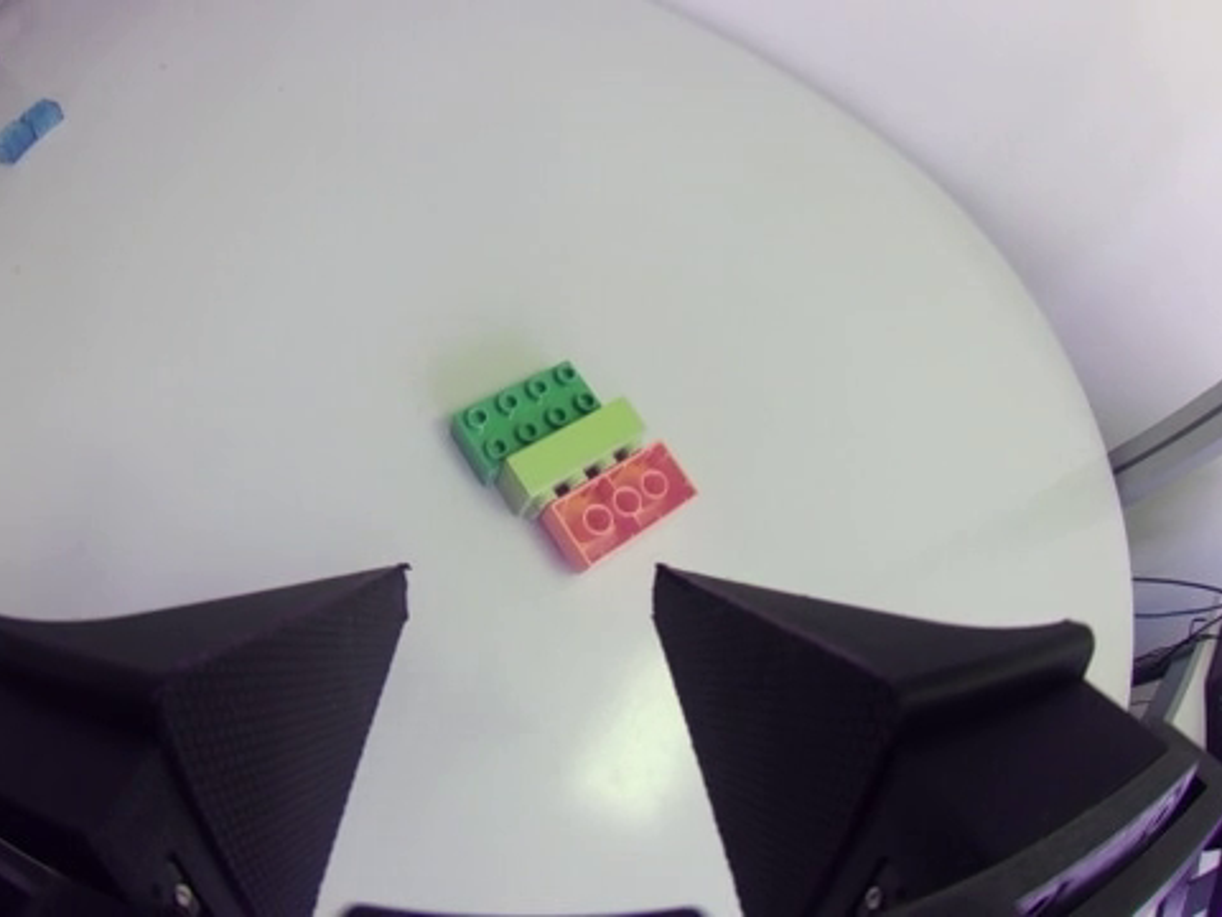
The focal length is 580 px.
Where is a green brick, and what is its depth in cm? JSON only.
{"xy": [512, 419], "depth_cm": 25.5}
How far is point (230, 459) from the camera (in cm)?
23.8
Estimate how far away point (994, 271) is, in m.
0.469
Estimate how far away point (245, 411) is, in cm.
24.9
